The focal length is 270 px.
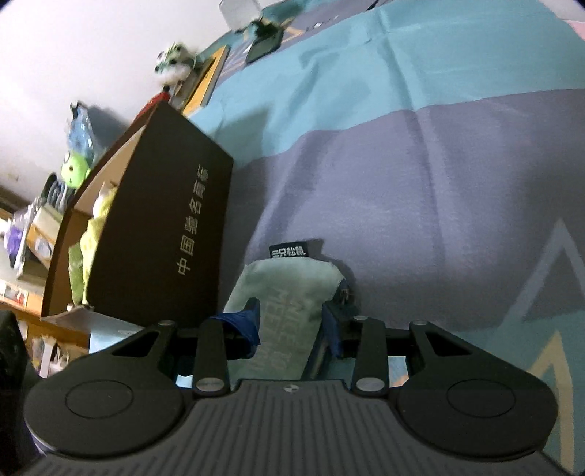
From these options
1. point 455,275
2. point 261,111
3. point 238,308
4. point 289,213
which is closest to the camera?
point 455,275

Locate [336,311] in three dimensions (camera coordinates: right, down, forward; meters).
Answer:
(0.020, 0.033, 0.122)

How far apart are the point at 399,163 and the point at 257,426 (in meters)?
0.17

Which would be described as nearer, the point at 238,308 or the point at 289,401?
the point at 289,401

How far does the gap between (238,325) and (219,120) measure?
0.32 meters

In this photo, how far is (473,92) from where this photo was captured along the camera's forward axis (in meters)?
0.15

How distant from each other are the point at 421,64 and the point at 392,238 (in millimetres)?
171

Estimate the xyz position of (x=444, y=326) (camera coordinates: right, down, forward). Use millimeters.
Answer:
(79, 45, 120)

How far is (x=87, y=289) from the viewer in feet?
0.41

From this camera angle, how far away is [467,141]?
0.15m

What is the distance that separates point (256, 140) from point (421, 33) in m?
0.22

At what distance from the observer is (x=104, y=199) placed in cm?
27.7

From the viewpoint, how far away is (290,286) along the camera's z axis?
0.17 meters

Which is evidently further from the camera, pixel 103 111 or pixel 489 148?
pixel 103 111

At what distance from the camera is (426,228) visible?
0.476ft

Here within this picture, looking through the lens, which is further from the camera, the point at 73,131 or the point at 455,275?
the point at 73,131

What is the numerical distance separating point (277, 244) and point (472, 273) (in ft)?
0.44

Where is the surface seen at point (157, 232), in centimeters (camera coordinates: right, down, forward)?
(-9.9, -0.5, 18.1)

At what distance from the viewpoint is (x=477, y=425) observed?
0.128ft

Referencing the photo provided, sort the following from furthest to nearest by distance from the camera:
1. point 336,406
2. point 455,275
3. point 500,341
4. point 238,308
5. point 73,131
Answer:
point 73,131 > point 238,308 > point 455,275 > point 500,341 > point 336,406

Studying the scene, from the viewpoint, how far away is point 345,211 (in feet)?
0.59

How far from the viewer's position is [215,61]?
18.64 inches

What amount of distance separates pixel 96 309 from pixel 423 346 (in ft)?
0.55
